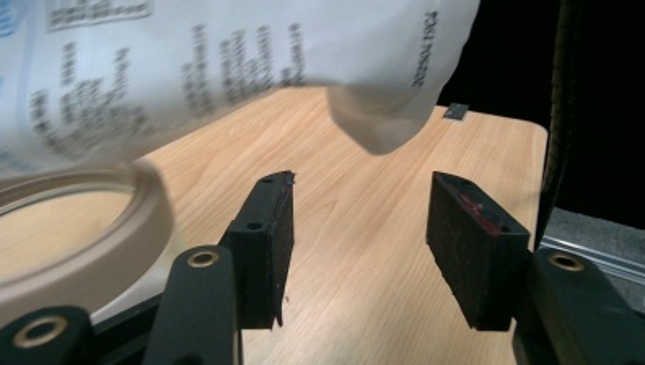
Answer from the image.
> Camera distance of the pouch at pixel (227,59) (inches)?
3.6 inches
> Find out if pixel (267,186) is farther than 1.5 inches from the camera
yep
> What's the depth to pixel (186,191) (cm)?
28.2 centimetres
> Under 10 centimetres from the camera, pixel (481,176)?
nope
